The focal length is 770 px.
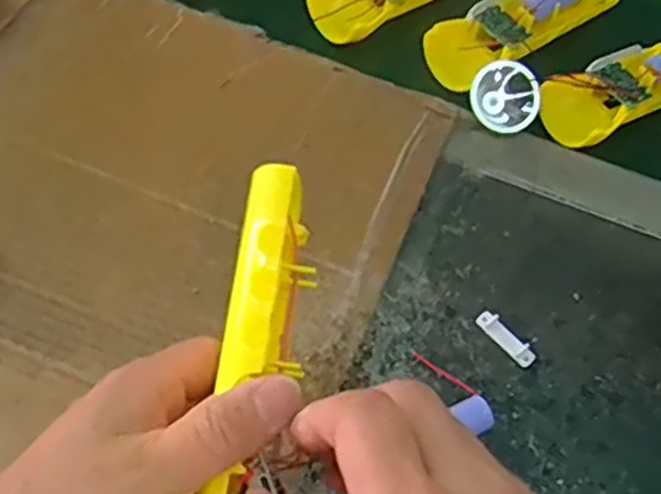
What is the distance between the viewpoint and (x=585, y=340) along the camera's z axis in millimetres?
402

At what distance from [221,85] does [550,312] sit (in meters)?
0.231

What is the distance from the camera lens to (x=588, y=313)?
409 mm

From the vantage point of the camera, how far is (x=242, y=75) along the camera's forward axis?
1.516 feet

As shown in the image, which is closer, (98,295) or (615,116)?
(98,295)

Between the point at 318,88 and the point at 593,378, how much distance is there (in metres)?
0.228

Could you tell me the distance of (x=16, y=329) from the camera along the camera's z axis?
1.261 feet

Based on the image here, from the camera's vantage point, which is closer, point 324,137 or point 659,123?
point 324,137

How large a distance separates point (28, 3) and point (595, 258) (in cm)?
36.8

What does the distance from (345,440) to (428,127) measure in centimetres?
27.5

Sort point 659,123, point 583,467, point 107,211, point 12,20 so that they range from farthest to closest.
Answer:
point 659,123
point 12,20
point 107,211
point 583,467

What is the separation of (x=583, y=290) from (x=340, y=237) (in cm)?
13.6

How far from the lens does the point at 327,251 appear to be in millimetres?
415

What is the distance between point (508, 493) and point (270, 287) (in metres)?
0.105

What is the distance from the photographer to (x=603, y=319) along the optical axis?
1.337ft

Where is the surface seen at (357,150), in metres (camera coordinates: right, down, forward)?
(0.015, -0.055, 0.442)

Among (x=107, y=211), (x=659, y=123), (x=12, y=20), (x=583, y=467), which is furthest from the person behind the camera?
(x=659, y=123)

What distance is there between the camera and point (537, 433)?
1.246 feet

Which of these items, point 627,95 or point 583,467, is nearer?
point 583,467

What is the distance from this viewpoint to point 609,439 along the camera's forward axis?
37.8 cm

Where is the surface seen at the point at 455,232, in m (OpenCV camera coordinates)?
(0.071, -0.008, 0.430)

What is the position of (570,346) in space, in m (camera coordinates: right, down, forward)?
(0.127, 0.053, 0.400)

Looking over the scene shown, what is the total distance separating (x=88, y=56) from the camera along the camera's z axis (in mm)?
459
